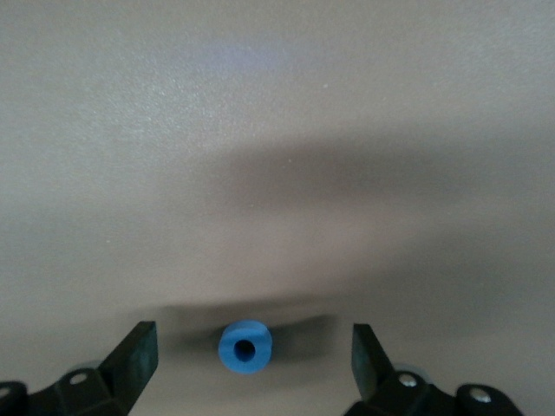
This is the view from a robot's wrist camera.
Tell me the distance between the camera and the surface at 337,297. 6.3 inches
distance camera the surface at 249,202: 5.9 inches
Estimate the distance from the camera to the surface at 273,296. 6.3 inches
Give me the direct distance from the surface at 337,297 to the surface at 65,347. 5.4 inches
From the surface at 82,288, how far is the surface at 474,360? 7.7 inches
